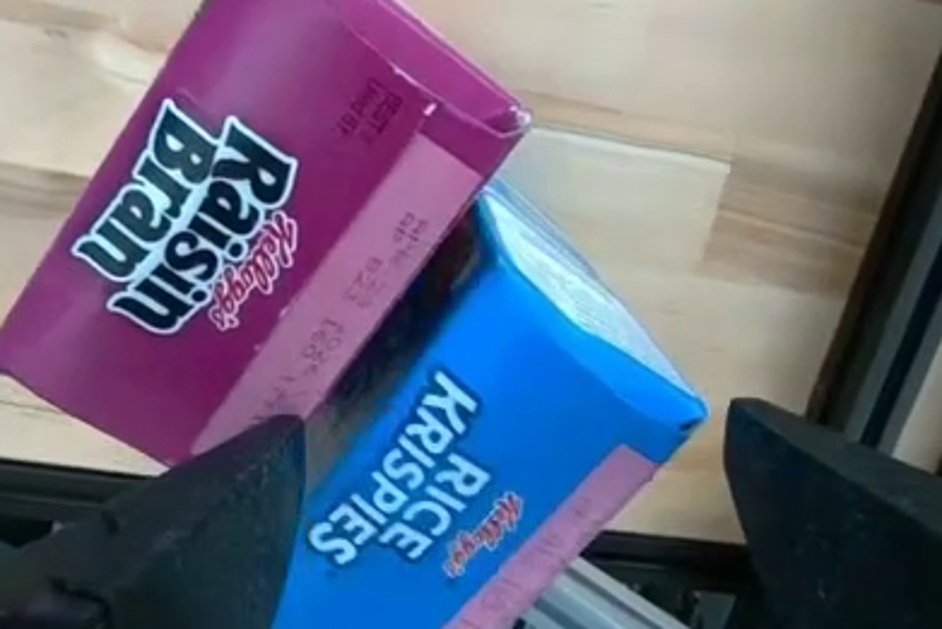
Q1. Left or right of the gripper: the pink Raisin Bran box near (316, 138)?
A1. left

